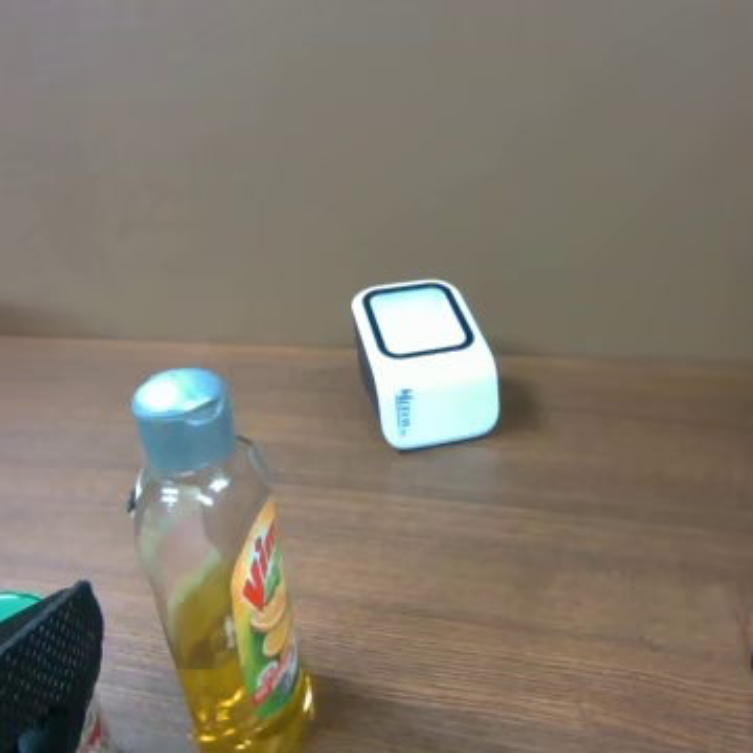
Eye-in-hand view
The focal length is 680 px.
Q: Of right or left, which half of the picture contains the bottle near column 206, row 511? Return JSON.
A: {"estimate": "left"}
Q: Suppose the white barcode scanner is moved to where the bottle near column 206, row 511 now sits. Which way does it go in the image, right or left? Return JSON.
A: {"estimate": "left"}
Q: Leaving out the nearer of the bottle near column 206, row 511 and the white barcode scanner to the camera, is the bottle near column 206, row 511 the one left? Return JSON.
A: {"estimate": "no"}
